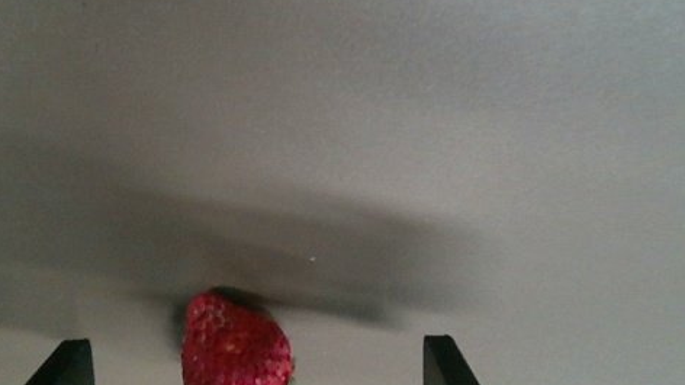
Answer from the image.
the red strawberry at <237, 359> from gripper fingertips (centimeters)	1.4
